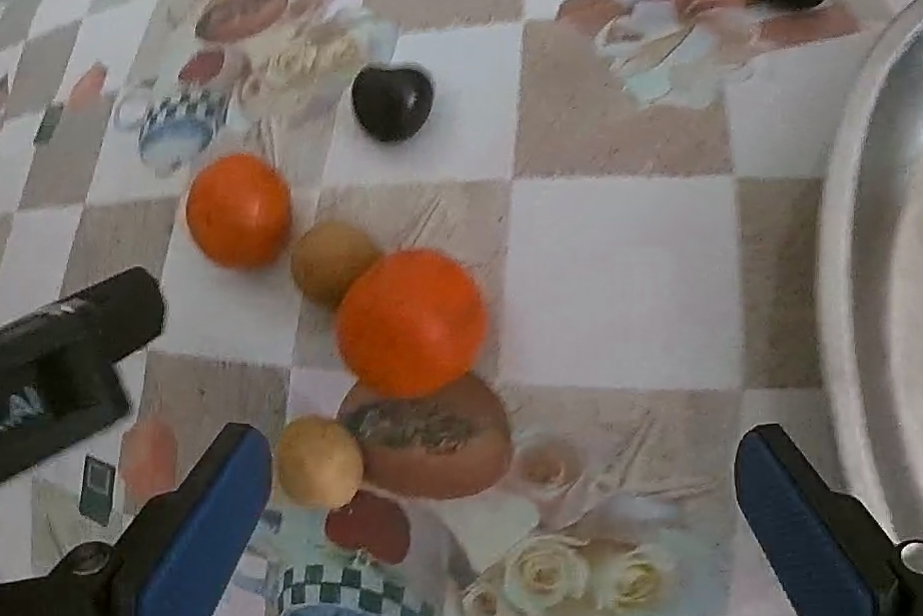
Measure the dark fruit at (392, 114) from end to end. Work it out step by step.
Actual size ≈ 2.4 cm
Edges: (392, 67), (392, 142)
Size in the image = 142 − 67 = 75 px
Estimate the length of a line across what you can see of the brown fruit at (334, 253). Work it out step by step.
Actual size ≈ 2.5 cm
Edges: (301, 291), (357, 228)
Size in the image = √((357 − 301)² + (291 − 228)²) = 84 px
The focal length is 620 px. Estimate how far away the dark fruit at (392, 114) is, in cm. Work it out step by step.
Distance from the camera = focal length × actual size ÷ size in the image = 620 × 2.4 ÷ 75 = 19.8 cm
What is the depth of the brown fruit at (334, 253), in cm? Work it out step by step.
Distance from the camera = focal length × actual size ÷ size in the image = 620 × 2.5 ÷ 84 = 18.5 cm
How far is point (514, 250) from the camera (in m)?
0.18
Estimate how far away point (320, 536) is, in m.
0.16
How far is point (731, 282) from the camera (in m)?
0.16
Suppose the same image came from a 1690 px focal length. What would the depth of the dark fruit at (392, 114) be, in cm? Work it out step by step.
Distance from the camera = focal length × actual size ÷ size in the image = 1690 × 2.4 ÷ 75 = 54.1 cm
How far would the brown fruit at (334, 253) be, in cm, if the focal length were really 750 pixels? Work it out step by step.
Distance from the camera = focal length × actual size ÷ size in the image = 750 × 2.5 ÷ 84 = 22.3 cm
